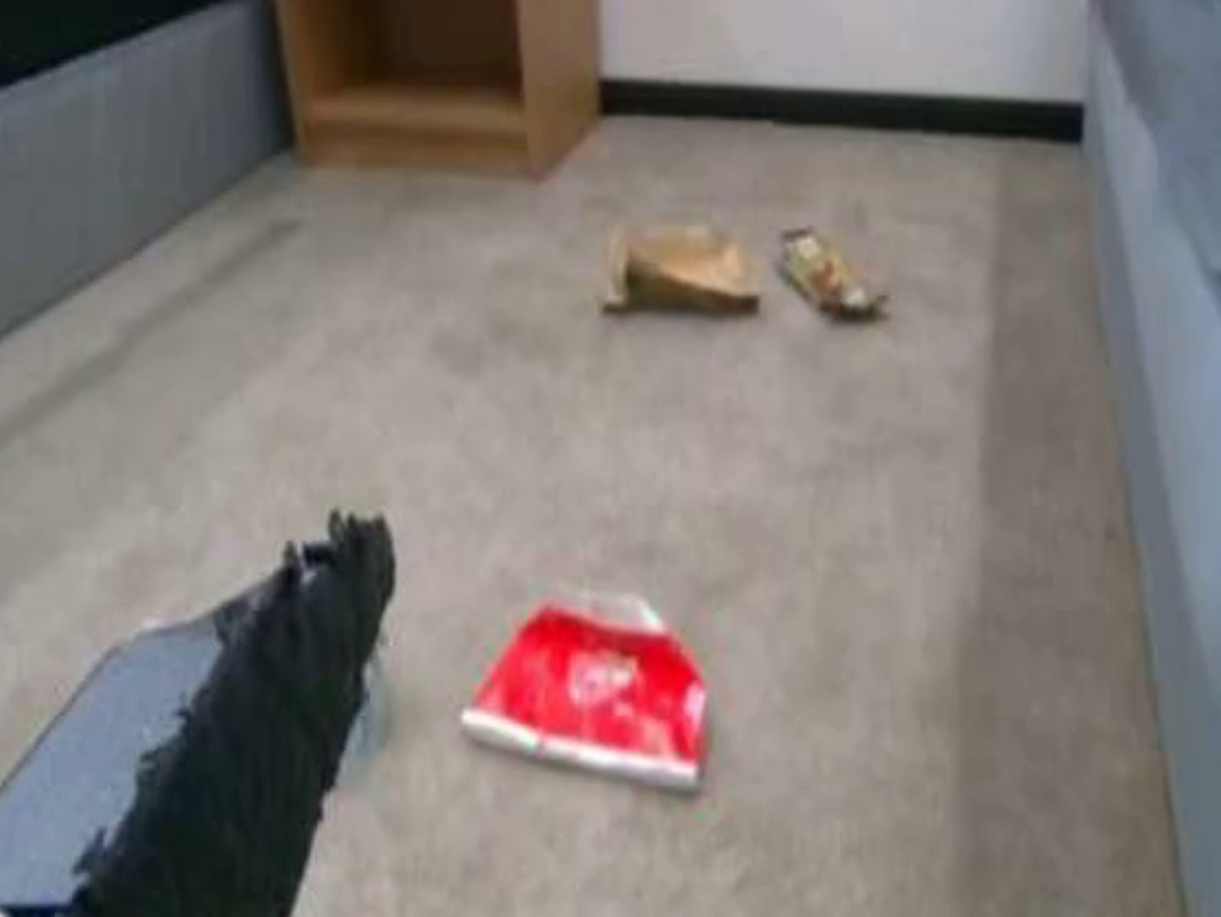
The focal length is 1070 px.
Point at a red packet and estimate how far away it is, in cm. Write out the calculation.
Position in the image: (596, 686)
Edges: (500, 659), (704, 705)
Size in pixels = √((704 - 500)² + (705 - 659)²) = 209 px
True size ≈ 15.1 cm
Distance = focal length × true size / size in pixels = 1070 × 15.1 / 209 = 77.3 cm
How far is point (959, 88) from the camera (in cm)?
178.5
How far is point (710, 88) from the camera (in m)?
1.864
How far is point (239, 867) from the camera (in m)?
0.088
